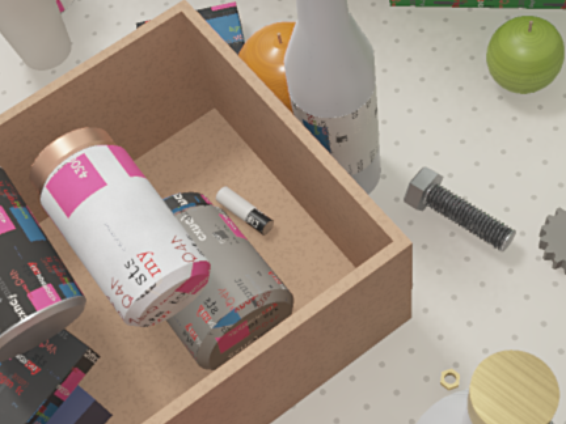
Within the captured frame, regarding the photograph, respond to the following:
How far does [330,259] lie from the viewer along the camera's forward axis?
0.651 metres

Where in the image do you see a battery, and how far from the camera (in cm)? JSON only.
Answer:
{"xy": [245, 211], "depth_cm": 66.6}

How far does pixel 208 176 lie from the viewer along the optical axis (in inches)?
27.70

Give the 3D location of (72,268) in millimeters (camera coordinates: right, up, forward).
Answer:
(-165, -45, 678)

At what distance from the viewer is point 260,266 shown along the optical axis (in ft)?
1.913

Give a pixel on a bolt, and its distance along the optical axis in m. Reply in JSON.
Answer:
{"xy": [456, 208], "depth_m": 0.637}

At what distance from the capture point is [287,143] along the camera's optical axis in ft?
1.969

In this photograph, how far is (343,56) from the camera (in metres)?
0.542

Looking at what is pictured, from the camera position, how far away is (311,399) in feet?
1.975

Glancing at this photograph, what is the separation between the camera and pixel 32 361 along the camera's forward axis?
57.8 centimetres

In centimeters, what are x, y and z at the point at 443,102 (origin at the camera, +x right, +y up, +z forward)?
(13.3, 9.0, 71.2)

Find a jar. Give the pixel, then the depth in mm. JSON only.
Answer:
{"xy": [119, 227], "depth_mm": 519}

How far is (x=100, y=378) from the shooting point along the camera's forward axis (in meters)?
0.629
